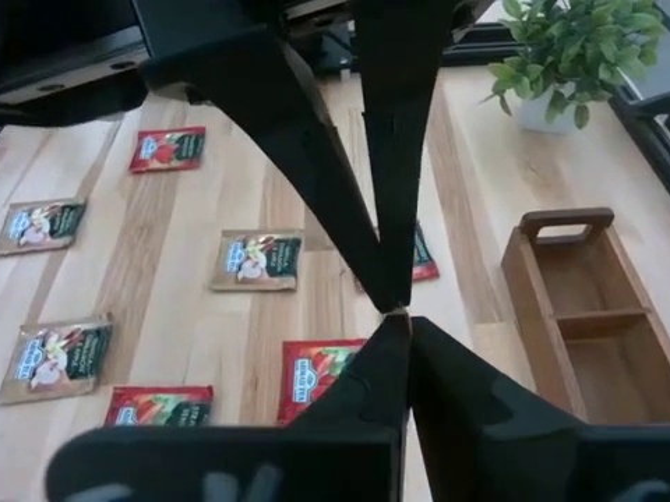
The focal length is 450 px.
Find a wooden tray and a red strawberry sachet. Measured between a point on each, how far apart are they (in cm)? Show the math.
Wooden tray: pixel (607, 370), depth ≈ 32.7 cm
Red strawberry sachet: pixel (176, 406), depth ≈ 32.3 cm
Difference across the image ≈ 31.2 cm
Depth difference = 32.7 - 32.3 = 0.4 cm
Total distance = √(difference across the image² + depth difference²) = √(31.2² + 0.4²) = 31.2 cm
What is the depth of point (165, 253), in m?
0.412
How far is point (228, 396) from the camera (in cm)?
33.0
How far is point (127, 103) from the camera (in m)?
0.141
